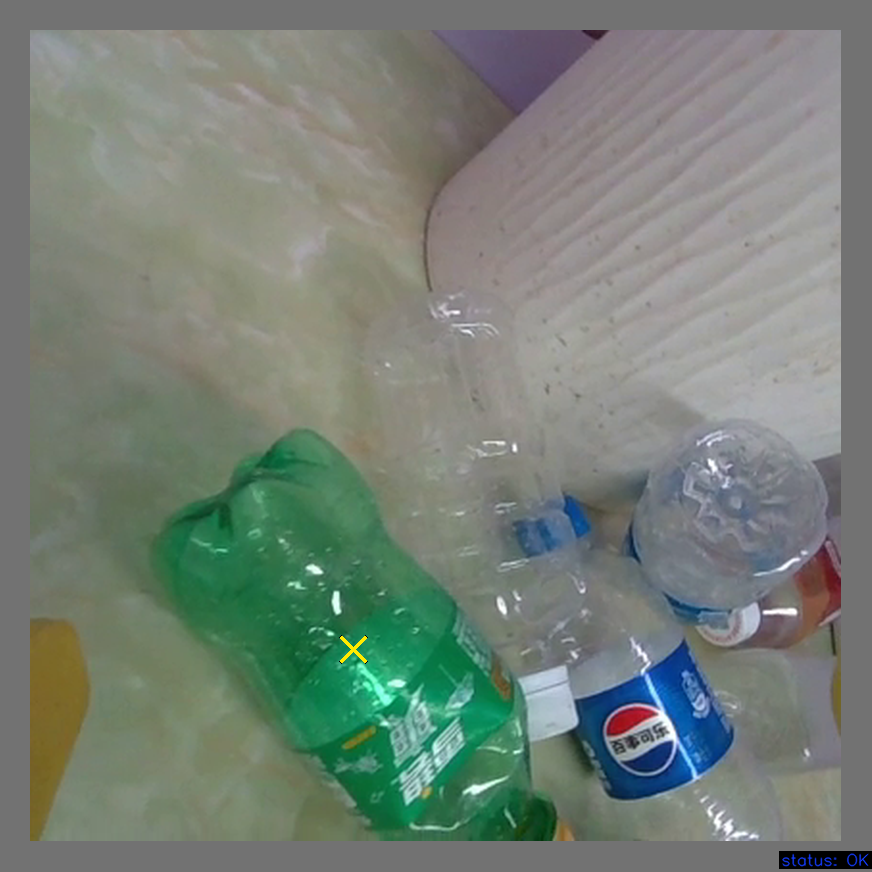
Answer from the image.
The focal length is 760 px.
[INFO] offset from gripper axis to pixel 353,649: Left: 3 centimetres, down: 8 centimetres
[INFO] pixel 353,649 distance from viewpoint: 19 centimetres
